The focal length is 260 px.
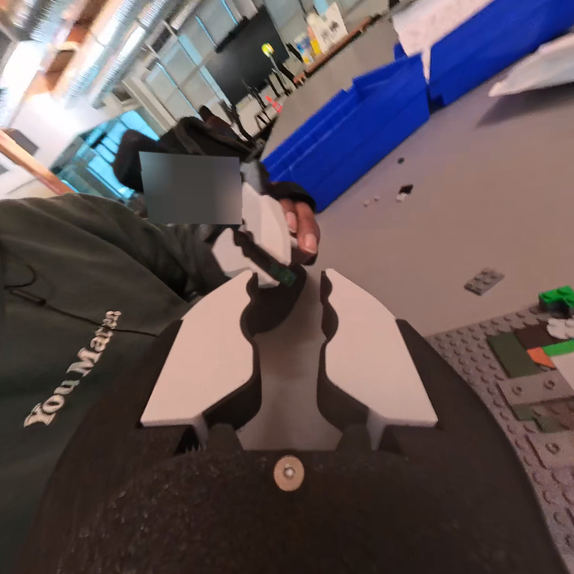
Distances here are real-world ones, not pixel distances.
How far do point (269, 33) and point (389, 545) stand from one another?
20.915 ft

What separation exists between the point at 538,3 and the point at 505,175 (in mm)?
325

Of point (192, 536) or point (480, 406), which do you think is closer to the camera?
point (192, 536)

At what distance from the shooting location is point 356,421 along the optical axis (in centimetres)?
6.7

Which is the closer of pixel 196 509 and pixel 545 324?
pixel 196 509

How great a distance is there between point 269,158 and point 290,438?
57.0 centimetres

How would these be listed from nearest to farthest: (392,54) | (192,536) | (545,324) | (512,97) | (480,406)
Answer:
(192,536)
(480,406)
(545,324)
(512,97)
(392,54)

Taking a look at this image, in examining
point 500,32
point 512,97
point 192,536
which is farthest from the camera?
point 500,32

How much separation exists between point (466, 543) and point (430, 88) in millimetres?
600

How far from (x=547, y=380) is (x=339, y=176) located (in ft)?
1.346

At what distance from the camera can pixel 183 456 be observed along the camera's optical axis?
0.169ft

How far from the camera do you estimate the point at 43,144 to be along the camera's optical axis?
15.215 feet

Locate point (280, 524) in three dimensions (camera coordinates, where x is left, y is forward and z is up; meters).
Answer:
(0.001, 0.043, -0.039)

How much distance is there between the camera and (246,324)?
0.093 meters

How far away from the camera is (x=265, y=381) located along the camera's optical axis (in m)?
0.299

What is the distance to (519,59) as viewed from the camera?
430mm

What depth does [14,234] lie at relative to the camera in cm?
27.0

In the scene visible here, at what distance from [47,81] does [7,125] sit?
1.515 m

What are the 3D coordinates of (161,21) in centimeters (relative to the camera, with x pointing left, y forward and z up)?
(228.3, 479.9, 478.9)

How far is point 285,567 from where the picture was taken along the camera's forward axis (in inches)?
1.52

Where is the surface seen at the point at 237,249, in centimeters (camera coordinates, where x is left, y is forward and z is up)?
(3.6, 18.6, 2.6)

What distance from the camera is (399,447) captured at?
5.7 cm

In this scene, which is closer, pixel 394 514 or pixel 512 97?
pixel 394 514
